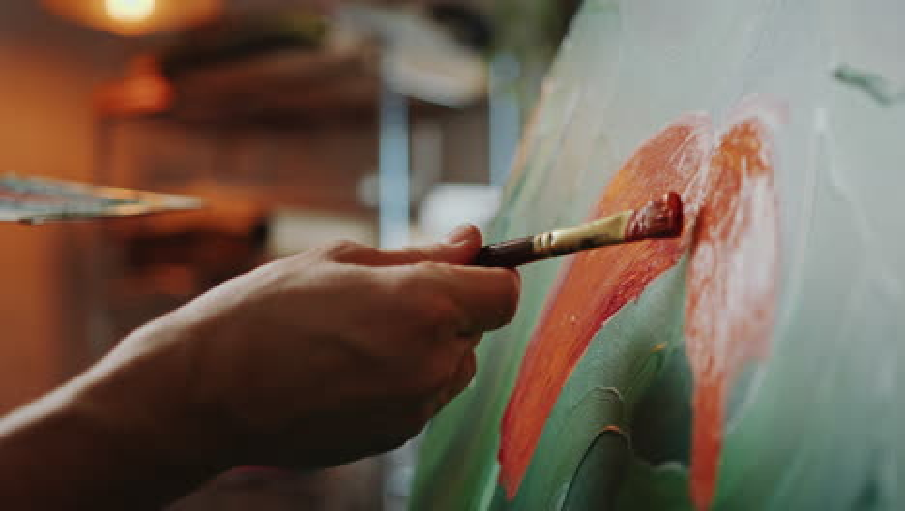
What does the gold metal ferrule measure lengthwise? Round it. 3 cm or so.
